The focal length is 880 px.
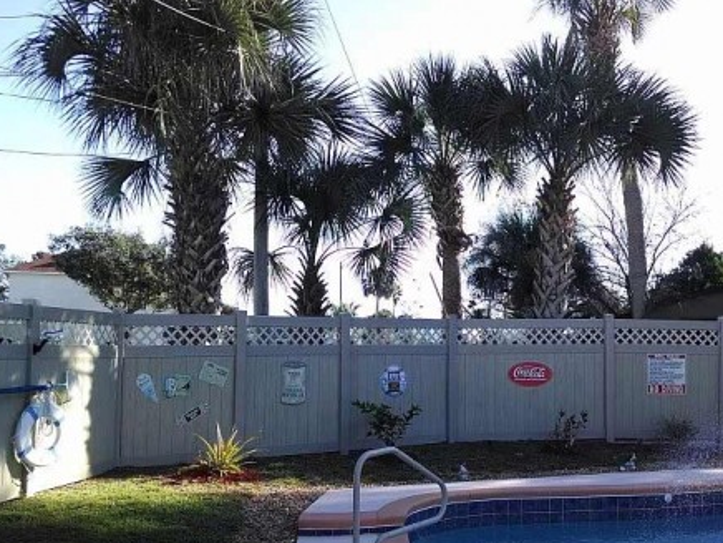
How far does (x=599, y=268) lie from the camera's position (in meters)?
28.8

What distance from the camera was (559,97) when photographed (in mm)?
12788

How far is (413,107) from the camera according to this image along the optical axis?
1449cm

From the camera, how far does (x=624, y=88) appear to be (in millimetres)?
13255

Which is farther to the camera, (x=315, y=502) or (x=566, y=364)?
(x=566, y=364)

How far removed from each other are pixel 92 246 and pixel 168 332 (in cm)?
2808

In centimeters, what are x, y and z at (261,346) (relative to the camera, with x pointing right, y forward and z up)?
(-132, 1170, -98)

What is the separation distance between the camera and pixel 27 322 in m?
8.62

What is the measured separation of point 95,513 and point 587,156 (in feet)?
30.3

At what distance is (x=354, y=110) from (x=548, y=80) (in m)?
2.90

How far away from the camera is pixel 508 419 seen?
1293 centimetres

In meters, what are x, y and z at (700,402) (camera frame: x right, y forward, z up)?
(5.24, 13.43, -2.03)

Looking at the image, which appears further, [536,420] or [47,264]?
[47,264]

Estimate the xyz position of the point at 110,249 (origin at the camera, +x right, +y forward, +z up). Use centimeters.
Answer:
(-1054, 3762, 90)

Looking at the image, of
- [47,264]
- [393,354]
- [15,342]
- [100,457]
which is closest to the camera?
[15,342]

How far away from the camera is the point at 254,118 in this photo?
1223cm

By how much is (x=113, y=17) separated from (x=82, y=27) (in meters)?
0.61

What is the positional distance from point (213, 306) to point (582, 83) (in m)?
6.22

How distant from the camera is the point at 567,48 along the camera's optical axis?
43.3 feet

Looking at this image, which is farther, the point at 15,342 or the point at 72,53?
the point at 72,53

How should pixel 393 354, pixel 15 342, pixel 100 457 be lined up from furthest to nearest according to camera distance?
1. pixel 393 354
2. pixel 100 457
3. pixel 15 342

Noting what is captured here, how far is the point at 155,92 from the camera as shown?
11.4m

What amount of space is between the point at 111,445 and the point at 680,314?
73.7 ft
